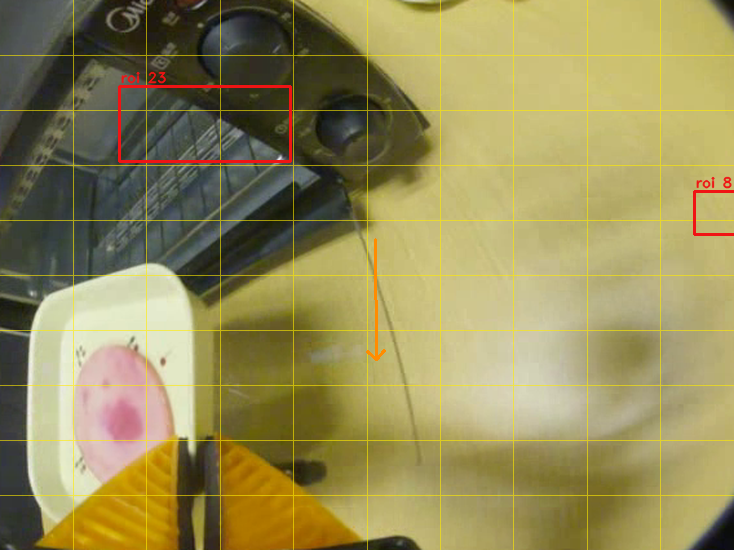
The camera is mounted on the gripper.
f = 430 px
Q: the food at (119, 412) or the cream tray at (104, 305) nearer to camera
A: The food.
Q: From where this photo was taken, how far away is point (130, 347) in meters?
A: 0.162 m.
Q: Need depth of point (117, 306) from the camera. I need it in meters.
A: 0.173 m.
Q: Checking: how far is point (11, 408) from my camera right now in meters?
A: 0.715 m.
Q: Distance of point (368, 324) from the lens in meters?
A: 0.248 m.
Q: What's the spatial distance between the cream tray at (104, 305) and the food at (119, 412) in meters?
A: 0.065 m.
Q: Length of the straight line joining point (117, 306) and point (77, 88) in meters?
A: 0.123 m.
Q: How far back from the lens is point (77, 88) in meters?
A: 0.132 m.
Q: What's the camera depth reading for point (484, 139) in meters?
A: 0.234 m.
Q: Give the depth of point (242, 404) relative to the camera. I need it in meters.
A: 0.281 m.
